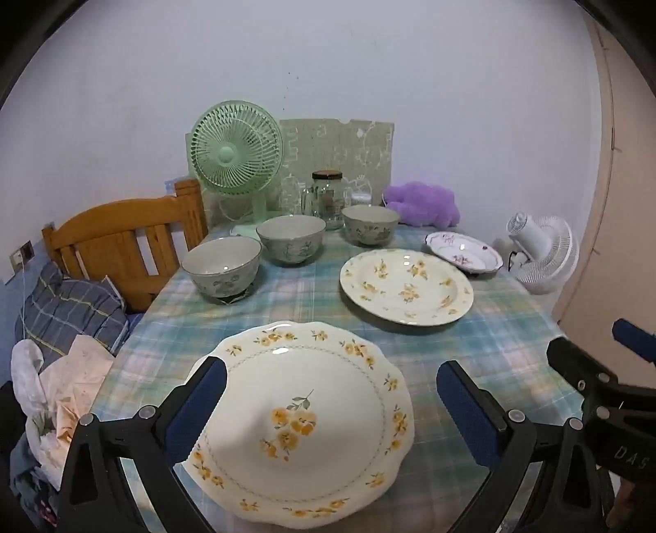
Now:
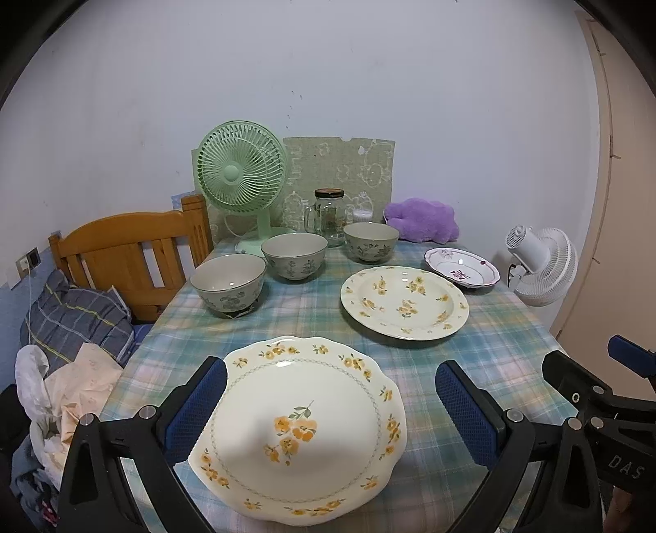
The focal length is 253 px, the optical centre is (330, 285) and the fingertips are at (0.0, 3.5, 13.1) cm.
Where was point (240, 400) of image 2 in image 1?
[234, 390]
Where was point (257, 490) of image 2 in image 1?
[253, 489]
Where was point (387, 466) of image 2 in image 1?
[393, 461]
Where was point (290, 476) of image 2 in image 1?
[288, 473]
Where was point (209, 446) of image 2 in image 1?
[201, 441]
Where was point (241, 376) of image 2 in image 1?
[235, 364]
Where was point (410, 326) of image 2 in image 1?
[414, 311]
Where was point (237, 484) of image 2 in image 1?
[232, 483]
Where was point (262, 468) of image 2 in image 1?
[258, 465]
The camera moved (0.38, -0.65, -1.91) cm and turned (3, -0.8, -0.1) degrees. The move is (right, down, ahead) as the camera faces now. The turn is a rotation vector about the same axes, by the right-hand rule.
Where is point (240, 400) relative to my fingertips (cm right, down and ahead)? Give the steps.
Same point in image 1: (234, 390)
Lens distortion: too large to triangulate
Depth ≈ 24.7 cm
Right of the camera ≈ -10.0 cm
Down from the camera ≈ 12.7 cm
Offset = (right, down, depth) - fingertips = (-10.0, 12.7, 24.7) - (0.0, 3.5, 13.1) = (-10.0, 9.2, 11.6) cm
Would the fingertips close on that exact spot? no
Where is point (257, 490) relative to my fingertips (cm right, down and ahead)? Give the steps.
Same point in image 1: (253, 489)
Lens distortion: too large to triangulate
Depth ≈ 15.9 cm
Right of the camera ≈ -6.4 cm
Down from the camera ≈ 17.9 cm
Offset = (right, down, depth) - fingertips = (-6.4, 17.9, 15.9) - (0.0, 3.5, 13.1) = (-6.4, 14.4, 2.8) cm
Would the fingertips close on that exact spot? no
